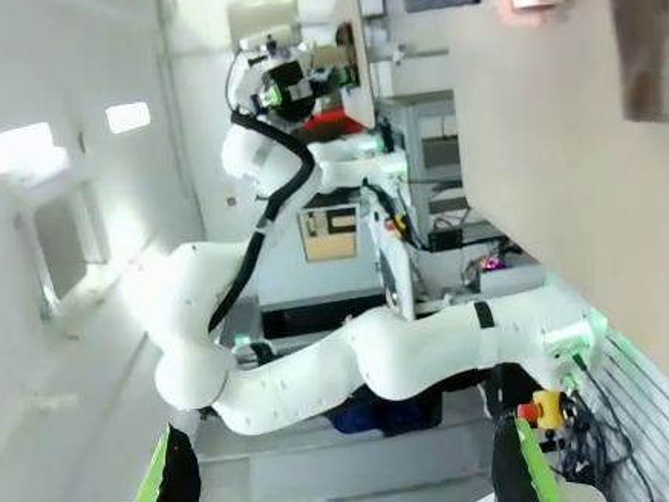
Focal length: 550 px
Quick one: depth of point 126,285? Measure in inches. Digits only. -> 146.5
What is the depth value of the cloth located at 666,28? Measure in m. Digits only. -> 0.331
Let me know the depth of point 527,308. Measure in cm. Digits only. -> 87.5
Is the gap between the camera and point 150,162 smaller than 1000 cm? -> yep
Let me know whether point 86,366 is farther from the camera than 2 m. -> yep
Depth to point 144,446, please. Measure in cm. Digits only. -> 345.4
